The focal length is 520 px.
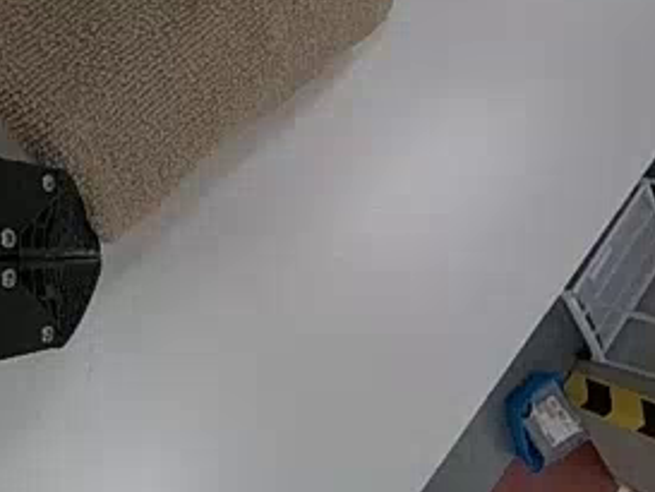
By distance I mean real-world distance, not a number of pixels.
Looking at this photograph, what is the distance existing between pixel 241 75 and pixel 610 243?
2000 mm

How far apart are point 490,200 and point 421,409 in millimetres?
150

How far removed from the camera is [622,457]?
2164mm

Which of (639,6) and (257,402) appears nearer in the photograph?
(257,402)

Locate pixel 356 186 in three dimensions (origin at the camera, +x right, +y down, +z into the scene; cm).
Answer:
(1.5, -3.4, 29.8)

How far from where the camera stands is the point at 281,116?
26.3 centimetres

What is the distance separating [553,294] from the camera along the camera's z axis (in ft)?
1.40

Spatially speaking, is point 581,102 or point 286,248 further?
point 581,102

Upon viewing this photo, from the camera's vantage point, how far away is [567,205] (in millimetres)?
419

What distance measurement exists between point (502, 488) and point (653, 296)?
93.6 cm

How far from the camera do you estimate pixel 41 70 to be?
165 mm

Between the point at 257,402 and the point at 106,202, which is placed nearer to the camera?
the point at 106,202

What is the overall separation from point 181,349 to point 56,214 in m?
0.11

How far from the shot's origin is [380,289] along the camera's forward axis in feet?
1.05

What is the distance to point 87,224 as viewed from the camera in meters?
0.18

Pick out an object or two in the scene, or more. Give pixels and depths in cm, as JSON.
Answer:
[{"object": "towel", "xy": [154, 78], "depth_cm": 18.7}]

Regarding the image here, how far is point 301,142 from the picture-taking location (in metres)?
0.27

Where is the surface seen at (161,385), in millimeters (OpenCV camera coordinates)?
(-81, 68, 248)
